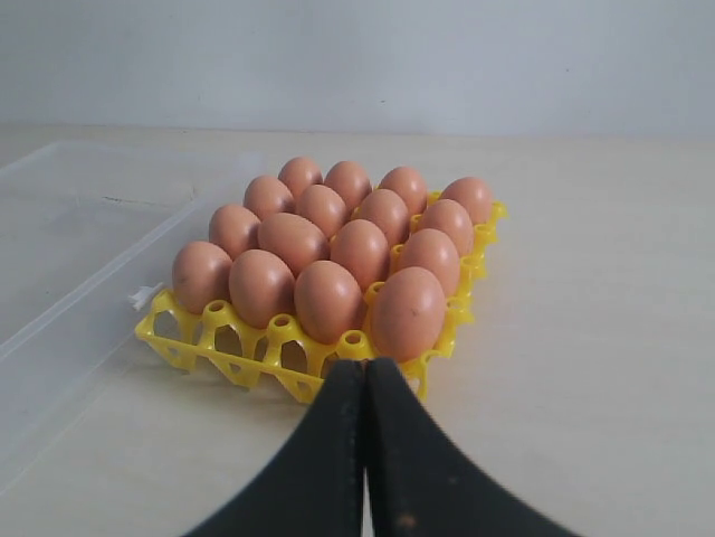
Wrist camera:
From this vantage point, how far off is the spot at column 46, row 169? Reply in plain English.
From the viewpoint of this photo, the spot at column 46, row 169 is 571 millimeters away.

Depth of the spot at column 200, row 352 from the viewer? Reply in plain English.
In camera coordinates, the spot at column 200, row 352 has a depth of 341 millimeters.

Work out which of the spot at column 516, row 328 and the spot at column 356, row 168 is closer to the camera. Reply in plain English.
In the comparison between the spot at column 516, row 328 and the spot at column 356, row 168, the closer to the camera is the spot at column 516, row 328.

